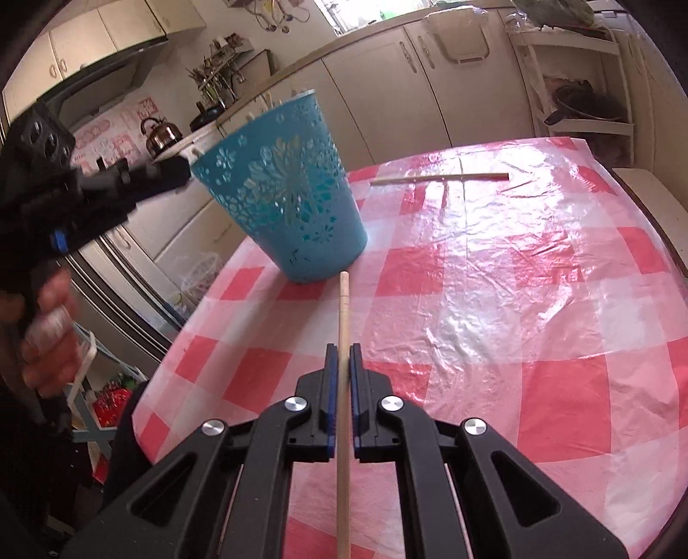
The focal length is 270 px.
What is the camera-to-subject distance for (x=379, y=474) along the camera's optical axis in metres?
0.114

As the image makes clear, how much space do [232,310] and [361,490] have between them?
9.68 inches

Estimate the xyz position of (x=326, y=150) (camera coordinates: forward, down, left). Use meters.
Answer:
(0.197, -0.114, 0.014)

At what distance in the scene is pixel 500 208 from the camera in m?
0.213

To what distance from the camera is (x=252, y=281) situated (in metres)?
0.318

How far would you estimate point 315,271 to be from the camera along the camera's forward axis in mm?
250

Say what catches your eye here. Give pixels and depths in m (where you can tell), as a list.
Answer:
- checked tabletop (537, 301): 0.138 m
- teal bucket (283, 193): 0.191 m
- wooden chopstick (342, 310)

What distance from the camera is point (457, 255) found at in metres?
0.201

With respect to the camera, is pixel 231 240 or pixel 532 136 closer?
pixel 532 136

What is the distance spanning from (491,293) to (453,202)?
0.130 meters

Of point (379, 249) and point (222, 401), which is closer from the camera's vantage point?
point (222, 401)

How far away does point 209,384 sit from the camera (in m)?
0.221

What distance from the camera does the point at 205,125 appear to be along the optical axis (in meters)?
1.251

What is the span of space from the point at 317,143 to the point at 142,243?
1159 millimetres

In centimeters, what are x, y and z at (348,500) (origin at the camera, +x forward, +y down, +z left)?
(8.5, 9.0, -0.2)

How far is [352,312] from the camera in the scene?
0.212 meters

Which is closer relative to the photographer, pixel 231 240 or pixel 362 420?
pixel 362 420

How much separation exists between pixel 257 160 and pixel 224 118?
1444mm
